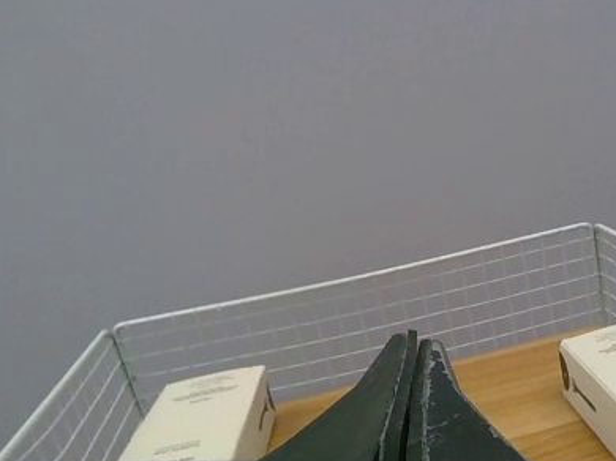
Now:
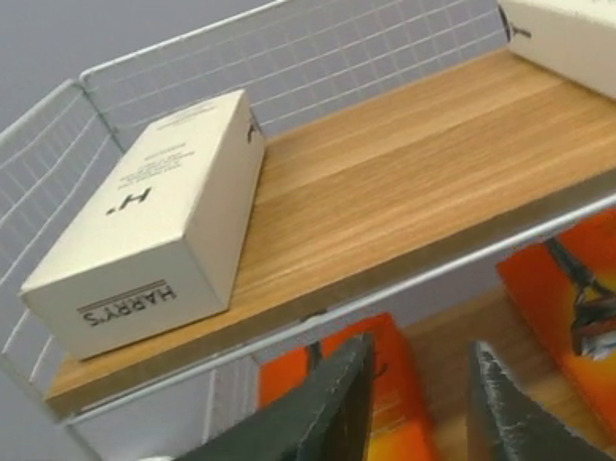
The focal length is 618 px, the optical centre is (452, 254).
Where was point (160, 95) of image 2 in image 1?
[183, 353]
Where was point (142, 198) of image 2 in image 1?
out of view
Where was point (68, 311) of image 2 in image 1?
out of view
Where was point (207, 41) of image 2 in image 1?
[240, 312]
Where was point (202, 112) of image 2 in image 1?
[221, 392]
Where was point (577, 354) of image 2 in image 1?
out of view
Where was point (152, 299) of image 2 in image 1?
out of view
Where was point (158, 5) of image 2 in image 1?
[202, 255]
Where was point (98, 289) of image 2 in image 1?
out of view
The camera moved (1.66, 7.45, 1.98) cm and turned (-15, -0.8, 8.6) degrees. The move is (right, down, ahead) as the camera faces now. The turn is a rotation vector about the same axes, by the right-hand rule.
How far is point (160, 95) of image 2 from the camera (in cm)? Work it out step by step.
In image 1: (183, 353)
Lens distortion: small
Corrected for the turn = (183, 353) rotated by (15, 0.8, -8.6) degrees = (203, 228)
Disparity in y = 228 - 95 = 133 px
Pixels from centre = 228 - 254 = -26 px
Depth = (focal length * move down - pixels from centre * move ahead) / disparity = (618 * 7.45 - (-26) * 1.98) / 133 = (4604.1 - (-51.48)) / 133 = 4655.58 / 133 = 35.0 cm
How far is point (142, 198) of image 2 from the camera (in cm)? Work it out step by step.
In image 1: out of view, so can't triangulate
Depth ≈ 22.9 cm
